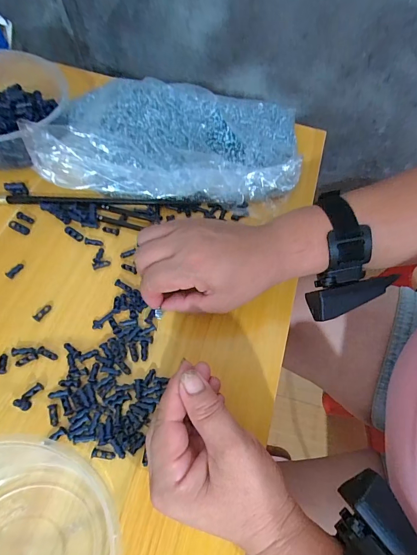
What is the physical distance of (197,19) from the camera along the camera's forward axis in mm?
741

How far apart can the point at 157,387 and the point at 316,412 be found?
576mm

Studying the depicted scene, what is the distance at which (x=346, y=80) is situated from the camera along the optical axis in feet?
2.38

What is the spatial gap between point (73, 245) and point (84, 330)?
0.09 metres

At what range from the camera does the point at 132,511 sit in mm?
230

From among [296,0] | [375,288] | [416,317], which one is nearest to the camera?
[375,288]

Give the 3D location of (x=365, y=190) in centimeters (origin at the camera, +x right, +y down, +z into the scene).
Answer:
(13.3, -7.2, 27.0)

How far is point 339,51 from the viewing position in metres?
0.70

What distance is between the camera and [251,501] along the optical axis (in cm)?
17.6

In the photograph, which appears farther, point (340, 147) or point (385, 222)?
point (340, 147)

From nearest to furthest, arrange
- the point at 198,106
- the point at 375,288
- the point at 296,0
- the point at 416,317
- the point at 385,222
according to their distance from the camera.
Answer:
the point at 385,222
the point at 375,288
the point at 416,317
the point at 198,106
the point at 296,0

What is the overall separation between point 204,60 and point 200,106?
18.44 inches

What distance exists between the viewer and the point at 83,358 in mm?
287

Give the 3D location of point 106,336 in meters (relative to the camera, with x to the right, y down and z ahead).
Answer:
(-0.087, 0.055, 0.300)

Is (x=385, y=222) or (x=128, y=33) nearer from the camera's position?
(x=385, y=222)

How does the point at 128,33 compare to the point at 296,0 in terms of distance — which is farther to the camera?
the point at 128,33

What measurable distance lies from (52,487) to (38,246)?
0.22 m

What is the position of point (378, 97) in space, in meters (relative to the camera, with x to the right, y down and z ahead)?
(0.375, -0.386, 0.716)

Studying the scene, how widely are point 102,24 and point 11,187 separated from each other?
626 mm

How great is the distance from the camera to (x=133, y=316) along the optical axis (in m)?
0.31

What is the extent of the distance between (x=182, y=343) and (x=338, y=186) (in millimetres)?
796

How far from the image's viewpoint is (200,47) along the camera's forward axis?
30.77 inches

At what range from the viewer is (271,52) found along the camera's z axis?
29.56 inches
